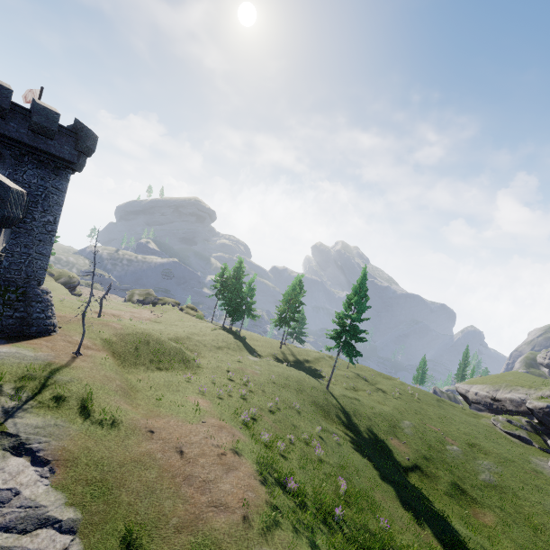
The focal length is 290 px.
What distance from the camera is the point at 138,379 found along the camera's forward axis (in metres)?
20.5

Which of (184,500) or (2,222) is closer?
(184,500)

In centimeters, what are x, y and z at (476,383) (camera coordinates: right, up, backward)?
(3526, -1915, -5075)

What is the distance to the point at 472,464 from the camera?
94.5 feet

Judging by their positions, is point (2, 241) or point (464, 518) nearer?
point (2, 241)

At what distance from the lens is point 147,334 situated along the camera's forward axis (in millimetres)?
27574

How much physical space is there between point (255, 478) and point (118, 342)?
17071mm

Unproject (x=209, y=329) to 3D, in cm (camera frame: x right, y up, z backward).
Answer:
(-966, -813, -4223)

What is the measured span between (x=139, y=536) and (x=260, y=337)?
46675 millimetres

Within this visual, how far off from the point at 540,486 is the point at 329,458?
22745 mm

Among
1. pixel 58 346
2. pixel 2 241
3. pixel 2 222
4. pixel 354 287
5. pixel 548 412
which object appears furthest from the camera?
pixel 548 412

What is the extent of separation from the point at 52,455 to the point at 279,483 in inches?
394

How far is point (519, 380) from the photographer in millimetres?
46655

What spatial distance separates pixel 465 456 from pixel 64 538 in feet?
114

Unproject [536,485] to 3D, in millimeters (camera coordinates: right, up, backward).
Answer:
(24344, -19699, -27133)

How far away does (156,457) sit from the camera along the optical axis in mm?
13090

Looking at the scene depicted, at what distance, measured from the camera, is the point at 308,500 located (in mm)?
14563

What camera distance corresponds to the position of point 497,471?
2841cm

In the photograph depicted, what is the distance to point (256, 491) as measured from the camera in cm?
1252

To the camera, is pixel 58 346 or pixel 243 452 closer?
pixel 243 452

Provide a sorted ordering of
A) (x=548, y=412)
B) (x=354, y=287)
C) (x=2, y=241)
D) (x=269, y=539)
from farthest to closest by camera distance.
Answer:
(x=548, y=412), (x=354, y=287), (x=2, y=241), (x=269, y=539)

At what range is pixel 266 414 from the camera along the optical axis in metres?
23.0

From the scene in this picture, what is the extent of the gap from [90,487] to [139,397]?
8.02 metres
